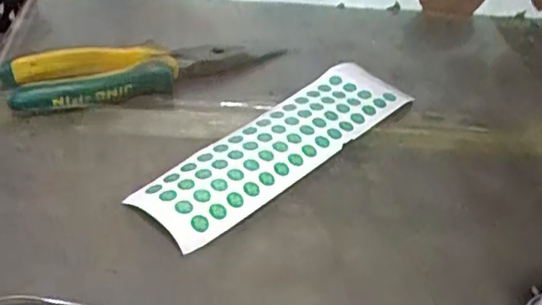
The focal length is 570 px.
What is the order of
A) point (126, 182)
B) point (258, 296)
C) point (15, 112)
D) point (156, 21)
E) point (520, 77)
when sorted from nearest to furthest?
1. point (258, 296)
2. point (126, 182)
3. point (15, 112)
4. point (156, 21)
5. point (520, 77)

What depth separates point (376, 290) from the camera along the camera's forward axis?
0.289 metres

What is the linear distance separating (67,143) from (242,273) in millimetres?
136

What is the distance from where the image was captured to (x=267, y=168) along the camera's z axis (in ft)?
1.108

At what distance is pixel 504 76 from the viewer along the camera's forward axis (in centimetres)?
55.1

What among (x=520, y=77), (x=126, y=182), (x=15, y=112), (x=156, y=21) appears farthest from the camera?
(x=520, y=77)

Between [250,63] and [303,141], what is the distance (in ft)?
0.326

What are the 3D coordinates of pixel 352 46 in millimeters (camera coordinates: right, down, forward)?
(67, -86, 467)

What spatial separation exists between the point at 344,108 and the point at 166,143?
4.88 inches

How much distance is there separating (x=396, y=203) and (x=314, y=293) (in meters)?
0.082

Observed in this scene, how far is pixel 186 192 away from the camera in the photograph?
0.315m

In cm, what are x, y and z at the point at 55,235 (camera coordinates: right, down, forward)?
(-11.2, 4.3, 29.8)

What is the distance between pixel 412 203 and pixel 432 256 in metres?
0.039

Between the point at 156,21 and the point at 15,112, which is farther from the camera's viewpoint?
the point at 156,21

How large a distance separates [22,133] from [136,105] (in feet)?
0.239

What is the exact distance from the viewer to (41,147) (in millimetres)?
340

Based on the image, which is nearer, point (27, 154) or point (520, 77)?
point (27, 154)

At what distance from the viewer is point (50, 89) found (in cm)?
36.0

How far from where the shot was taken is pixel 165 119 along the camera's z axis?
37.0 centimetres

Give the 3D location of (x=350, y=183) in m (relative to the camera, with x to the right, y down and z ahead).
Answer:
(0.047, 0.018, 0.342)

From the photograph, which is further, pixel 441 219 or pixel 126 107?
pixel 126 107

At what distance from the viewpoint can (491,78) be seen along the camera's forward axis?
1.821 ft

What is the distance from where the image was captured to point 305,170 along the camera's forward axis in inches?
13.68
